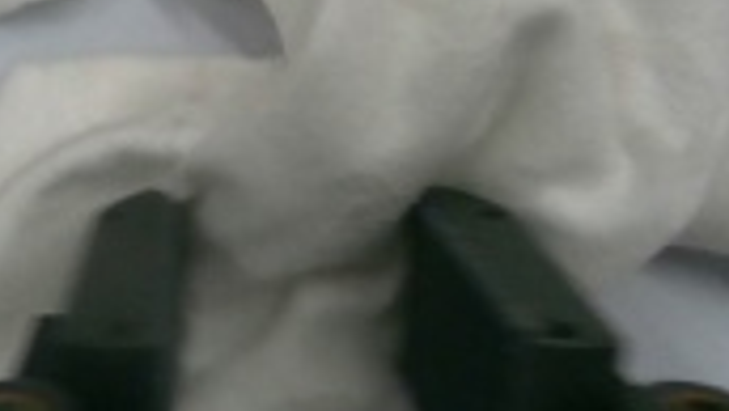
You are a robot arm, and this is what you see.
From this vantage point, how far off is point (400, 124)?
0.099 m
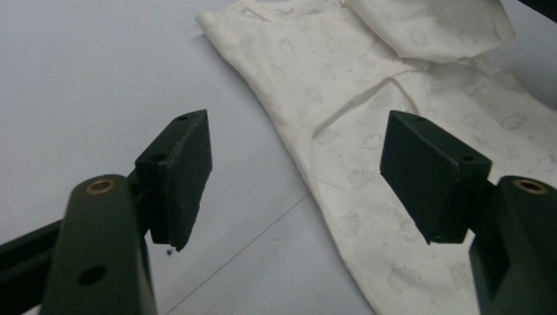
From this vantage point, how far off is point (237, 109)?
0.205 m
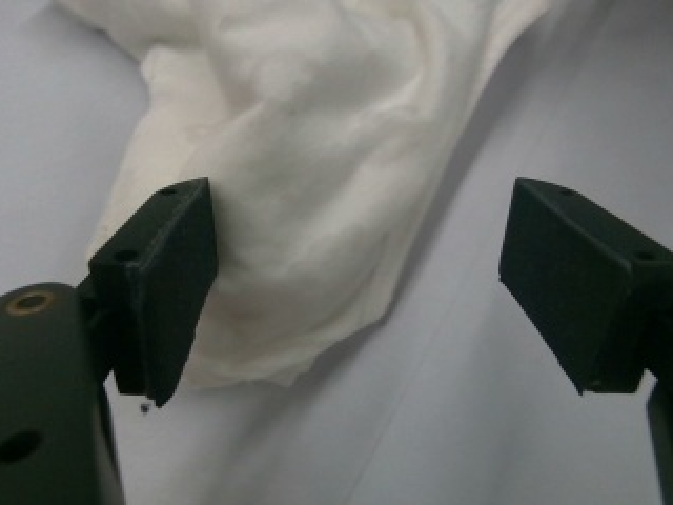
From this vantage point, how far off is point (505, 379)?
0.143 m
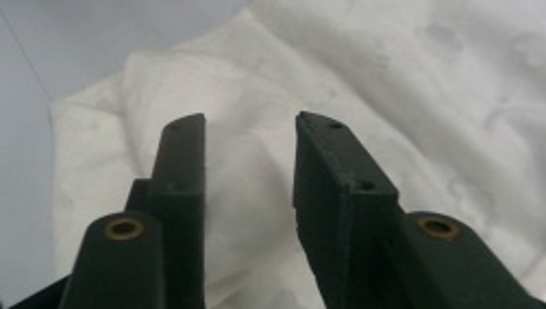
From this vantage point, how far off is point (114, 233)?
0.068 m
